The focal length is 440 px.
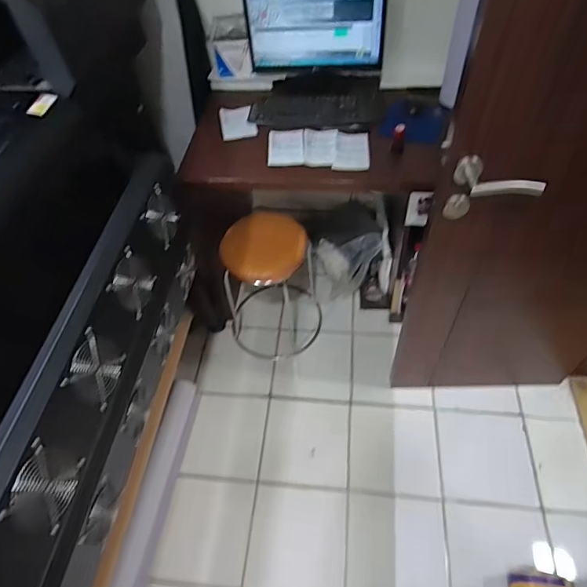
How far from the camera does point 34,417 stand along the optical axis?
2.338ft

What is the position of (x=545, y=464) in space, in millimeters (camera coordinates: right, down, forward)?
(836, 565, 1450)

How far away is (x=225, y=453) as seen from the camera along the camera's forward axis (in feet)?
5.08

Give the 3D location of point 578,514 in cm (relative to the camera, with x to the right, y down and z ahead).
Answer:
(88.2, 68.2, 135.3)

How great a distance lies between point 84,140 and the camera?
106.4 centimetres

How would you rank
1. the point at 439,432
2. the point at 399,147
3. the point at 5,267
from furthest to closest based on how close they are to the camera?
the point at 439,432
the point at 399,147
the point at 5,267

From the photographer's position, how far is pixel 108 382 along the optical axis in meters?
0.86

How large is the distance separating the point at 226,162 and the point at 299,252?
369 mm

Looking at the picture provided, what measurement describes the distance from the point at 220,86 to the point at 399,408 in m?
1.33

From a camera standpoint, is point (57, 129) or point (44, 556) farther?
point (57, 129)

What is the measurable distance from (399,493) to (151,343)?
953 millimetres

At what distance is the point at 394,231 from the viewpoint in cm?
174.8

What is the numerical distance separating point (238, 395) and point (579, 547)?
120.3 cm

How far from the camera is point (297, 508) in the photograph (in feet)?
4.74

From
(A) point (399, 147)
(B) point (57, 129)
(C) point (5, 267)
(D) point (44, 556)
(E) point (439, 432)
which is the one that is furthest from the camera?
(E) point (439, 432)

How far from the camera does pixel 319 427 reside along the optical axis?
62.67 inches

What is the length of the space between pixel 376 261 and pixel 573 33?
1.20 metres

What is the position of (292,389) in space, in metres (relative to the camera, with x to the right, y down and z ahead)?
(-0.004, 0.369, 1.691)

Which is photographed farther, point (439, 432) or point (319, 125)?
point (439, 432)

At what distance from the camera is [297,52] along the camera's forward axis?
1.43 m

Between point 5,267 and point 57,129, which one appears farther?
point 57,129

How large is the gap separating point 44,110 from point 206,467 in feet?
3.84

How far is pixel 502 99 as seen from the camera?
2.417ft
